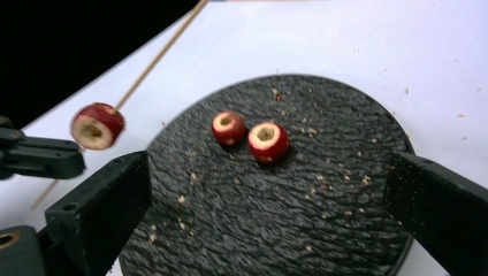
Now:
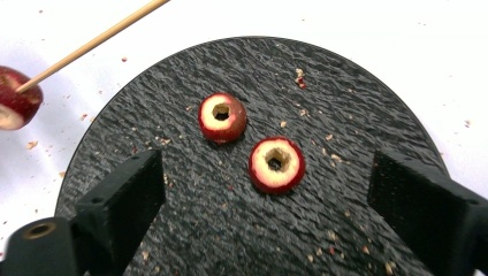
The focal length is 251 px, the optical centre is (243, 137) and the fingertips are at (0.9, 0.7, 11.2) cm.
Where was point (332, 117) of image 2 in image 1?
[303, 110]
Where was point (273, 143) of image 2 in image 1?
[261, 125]
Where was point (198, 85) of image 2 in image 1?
[211, 117]
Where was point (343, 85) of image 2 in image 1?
[305, 89]
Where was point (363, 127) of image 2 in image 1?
[326, 107]
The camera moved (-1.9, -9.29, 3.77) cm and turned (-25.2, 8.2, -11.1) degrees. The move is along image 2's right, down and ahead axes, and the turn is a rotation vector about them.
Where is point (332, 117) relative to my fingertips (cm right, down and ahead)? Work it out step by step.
Match in image 1: (303, 110)
Lens distortion: small
Corrected for the turn = (303, 110) rotated by (25.2, -8.2, 11.1) degrees = (288, -2)
Parallax in y = -2 - 117 = -119 px
Pixels from centre = -2 - 137 = -139 px
Depth = (focal length × move down - pixels from centre × move ahead) / parallax = (251 × (-9.29) - (-139) × 3.77) / (-119) = (-2331.79 - (-524.03)) / (-119) = -1807.76 / (-119) = 15.2 cm
Right of the camera = (x - centre x) × depth / focal length = (332 - 243) × 15.2 / 251 = 5.4 cm
Down from the camera = (y - centre y) × depth / focal length = (117 - 137) × 15.2 / 251 = -1.2 cm
From the fingertips = (right, down, depth) - fingertips = (5.4, -1.2, 15.2) - (0.9, 0.7, 11.2) = (4.5, -1.9, 4.0) cm
Between the fingers? no
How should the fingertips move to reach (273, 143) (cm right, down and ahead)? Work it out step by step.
Match in image 1: (261, 125)
Lens distortion: small
Corrected for the turn = (261, 125) rotated by (25.2, -8.2, 11.1) degrees = (239, 5)
Parallax in y = 5 - 143 = -138 px
Pixels from centre = 5 - 137 = -132 px
Depth = (focal length × move down - pixels from centre × move ahead) / parallax = (251 × (-9.29) - (-132) × 3.77) / (-138) = (-2331.79 - (-497.64)) / (-138) = -1834.15 / (-138) = 13.3 cm
Right of the camera = (x - centre x) × depth / focal length = (273 - 243) × 13.3 / 251 = 1.6 cm
Down from the camera = (y - centre y) × depth / focal length = (143 - 137) × 13.3 / 251 = 0.3 cm
From the fingertips = (right, down, depth) - fingertips = (1.6, 0.3, 13.3) - (0.9, 0.7, 11.2) = (0.7, -0.4, 2.1) cm
Between the fingers? no
